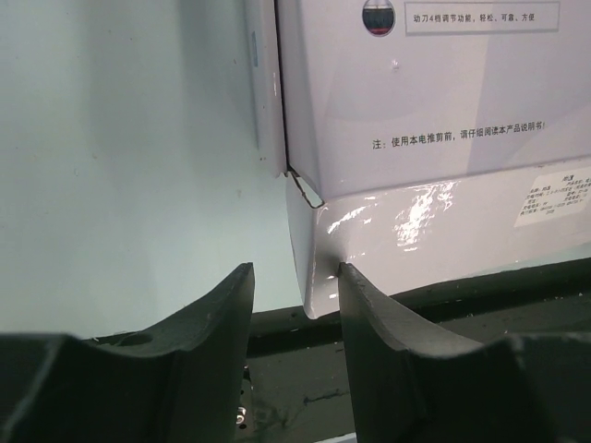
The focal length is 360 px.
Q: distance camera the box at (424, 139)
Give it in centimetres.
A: Close to 16.8 cm.
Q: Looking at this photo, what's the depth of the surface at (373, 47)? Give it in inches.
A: Maybe 6.1 in.
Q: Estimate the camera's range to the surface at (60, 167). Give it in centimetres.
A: Around 20.1 cm.
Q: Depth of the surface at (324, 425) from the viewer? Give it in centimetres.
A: 34.2 cm or so.
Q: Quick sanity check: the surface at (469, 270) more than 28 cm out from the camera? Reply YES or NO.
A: NO.
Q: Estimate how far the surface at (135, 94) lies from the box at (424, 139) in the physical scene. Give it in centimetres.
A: About 15.1 cm.
